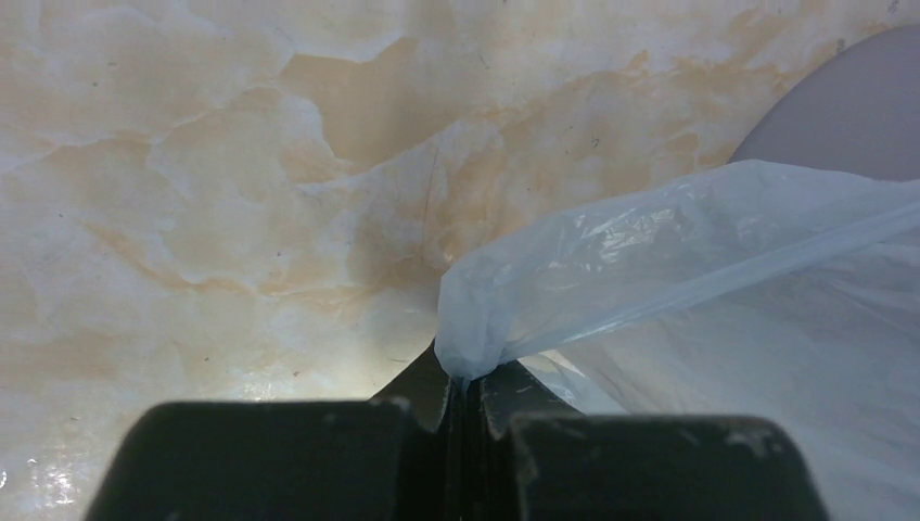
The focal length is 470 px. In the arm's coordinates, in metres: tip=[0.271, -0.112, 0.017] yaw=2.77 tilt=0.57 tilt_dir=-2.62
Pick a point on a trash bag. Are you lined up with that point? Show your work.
Trash bag: pixel (711, 342)
Where the gripper would land: (460, 312)
Error right in the picture ≈ 0.110 m
Error up in the picture ≈ -0.033 m
Picture right, in the arm's axes = (cos(yaw), sin(yaw)) = (cos(2.77), sin(2.77)) = (-0.932, 0.363)
Picture up, in the arm's axes = (-sin(yaw), cos(yaw)) = (-0.363, -0.932)
Move = error right × picture right + error up × picture up = 0.110 × (-0.932, 0.363) + (-0.033) × (-0.363, -0.932) = (-0.091, 0.071) m
New position = tip + move = (0.271, -0.112) + (-0.091, 0.071) = (0.180, -0.041) m
Distance to move = √((-0.091)² + 0.071²) = 0.115 m
Lined up (within 0.02 m)? 0.115 ≥ 0.02, so no
